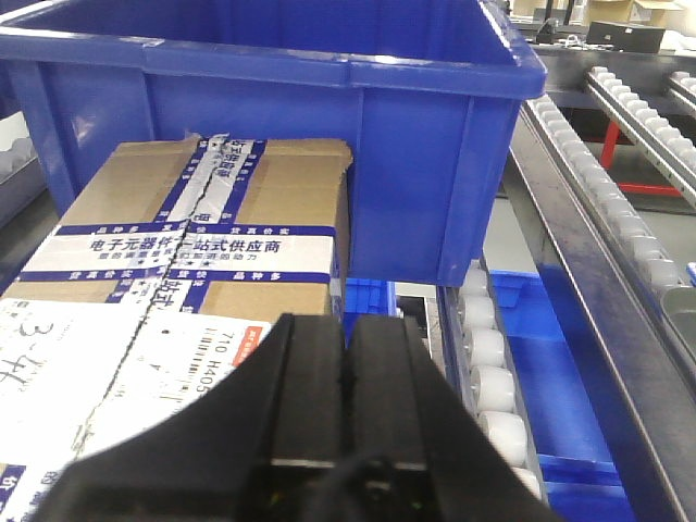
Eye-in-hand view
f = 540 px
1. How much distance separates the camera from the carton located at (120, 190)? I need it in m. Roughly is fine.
0.30 m
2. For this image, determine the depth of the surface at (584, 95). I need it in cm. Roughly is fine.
106 cm
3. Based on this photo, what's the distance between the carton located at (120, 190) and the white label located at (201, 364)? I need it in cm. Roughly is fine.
13 cm
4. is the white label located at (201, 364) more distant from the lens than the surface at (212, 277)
no
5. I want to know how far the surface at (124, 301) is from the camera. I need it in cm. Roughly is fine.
25 cm
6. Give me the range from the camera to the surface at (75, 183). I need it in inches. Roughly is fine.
15 in
